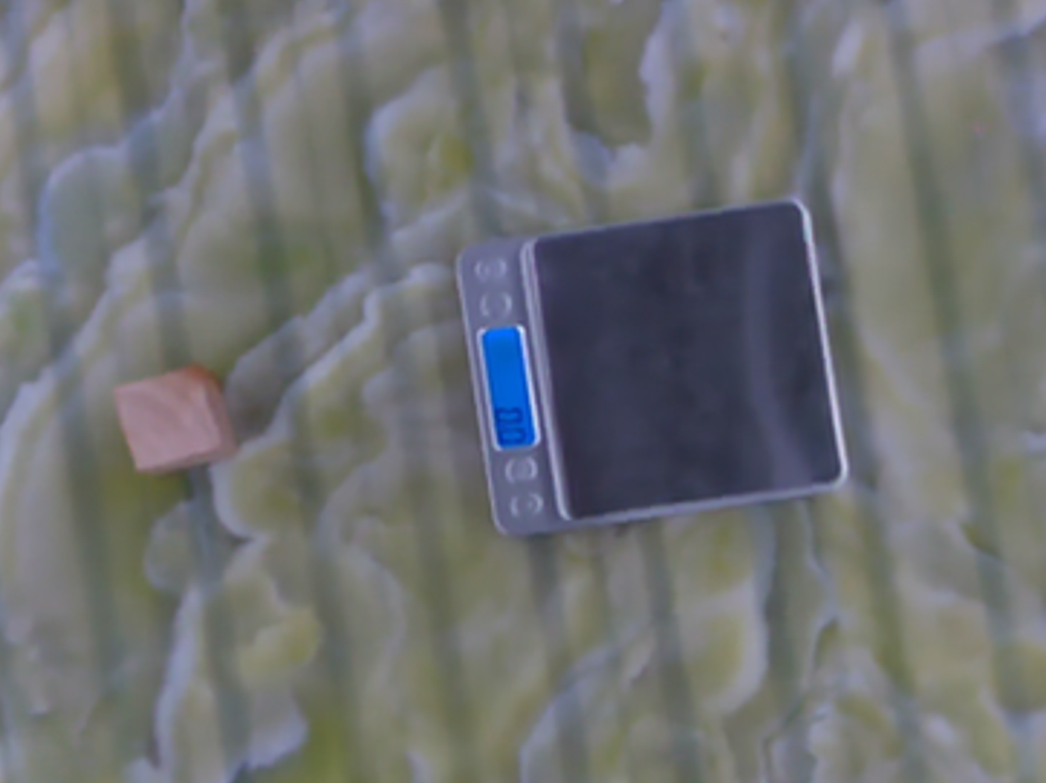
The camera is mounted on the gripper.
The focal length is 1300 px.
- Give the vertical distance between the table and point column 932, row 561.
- 0.0 centimetres.
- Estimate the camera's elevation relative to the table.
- 47.6 centimetres.
